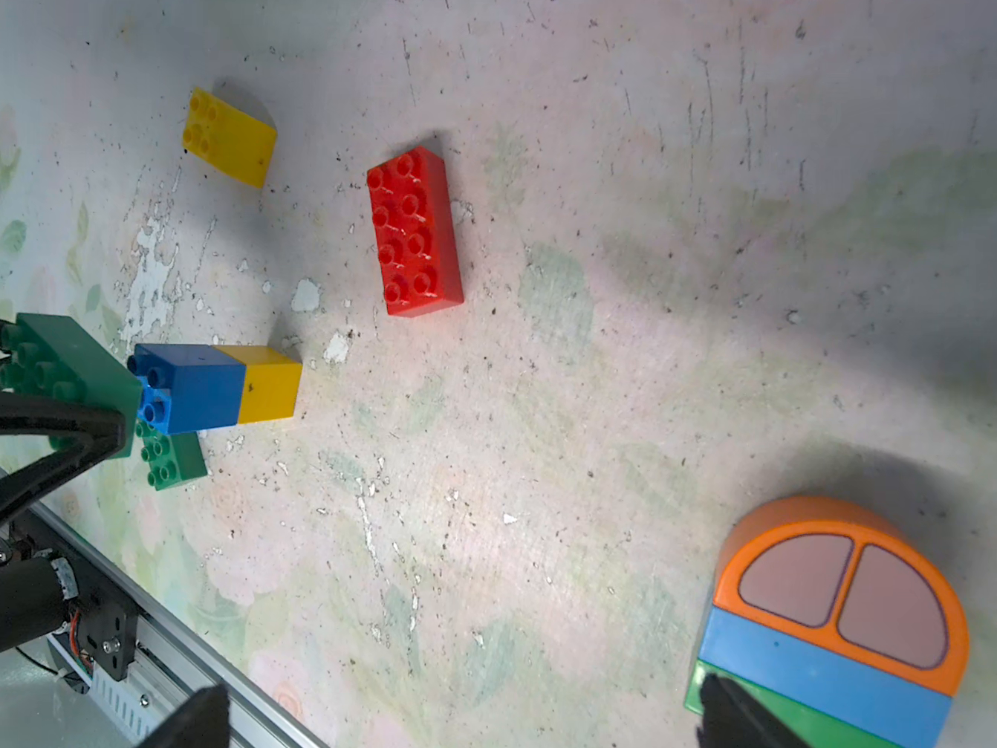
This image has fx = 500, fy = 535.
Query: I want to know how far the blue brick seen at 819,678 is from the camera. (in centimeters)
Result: 15.7 centimeters
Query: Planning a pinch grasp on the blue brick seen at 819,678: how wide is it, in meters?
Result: 0.018 meters
